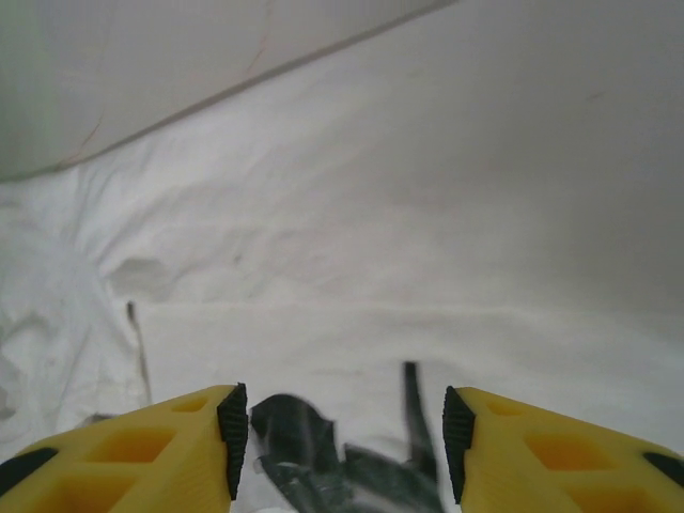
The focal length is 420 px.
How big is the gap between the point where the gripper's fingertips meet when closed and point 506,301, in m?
0.065

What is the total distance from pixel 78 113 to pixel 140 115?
0.234ft

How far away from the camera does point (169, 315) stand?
0.237 meters

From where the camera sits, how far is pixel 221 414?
7.8 centimetres

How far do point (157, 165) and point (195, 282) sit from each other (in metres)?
0.067

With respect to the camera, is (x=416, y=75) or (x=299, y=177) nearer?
(x=416, y=75)

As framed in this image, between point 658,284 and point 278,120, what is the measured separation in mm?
141

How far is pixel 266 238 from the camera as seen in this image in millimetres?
185

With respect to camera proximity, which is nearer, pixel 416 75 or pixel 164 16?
pixel 416 75

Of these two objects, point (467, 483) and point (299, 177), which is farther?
point (299, 177)

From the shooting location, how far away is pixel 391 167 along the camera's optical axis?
147 millimetres

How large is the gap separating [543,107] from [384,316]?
86 mm

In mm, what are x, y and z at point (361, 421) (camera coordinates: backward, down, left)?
(-169, 66, -9)

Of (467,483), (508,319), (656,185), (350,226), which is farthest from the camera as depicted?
(350,226)

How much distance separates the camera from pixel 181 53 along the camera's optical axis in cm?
20.2

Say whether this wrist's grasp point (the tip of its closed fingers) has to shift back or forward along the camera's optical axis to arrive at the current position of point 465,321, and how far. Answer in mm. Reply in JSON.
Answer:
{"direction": "forward", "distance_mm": 45}

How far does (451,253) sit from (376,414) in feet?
0.233

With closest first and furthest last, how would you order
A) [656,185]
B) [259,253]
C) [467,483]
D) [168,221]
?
1. [467,483]
2. [656,185]
3. [259,253]
4. [168,221]

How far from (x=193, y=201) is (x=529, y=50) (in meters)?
0.160

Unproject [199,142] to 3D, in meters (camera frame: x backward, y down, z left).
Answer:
(-0.202, -0.055, 0.068)

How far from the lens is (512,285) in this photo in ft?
0.422

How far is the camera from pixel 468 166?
0.431ft

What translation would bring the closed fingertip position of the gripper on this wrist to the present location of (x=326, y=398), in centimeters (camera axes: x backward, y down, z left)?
(-8.4, 2.6, 0.7)

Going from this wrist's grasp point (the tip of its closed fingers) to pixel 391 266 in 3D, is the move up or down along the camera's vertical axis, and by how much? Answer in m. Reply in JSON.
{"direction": "up", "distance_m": 0.030}

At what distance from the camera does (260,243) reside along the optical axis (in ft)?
0.617

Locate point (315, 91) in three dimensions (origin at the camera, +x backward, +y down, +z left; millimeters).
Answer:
(-160, -63, 9)

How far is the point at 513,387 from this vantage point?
133 mm
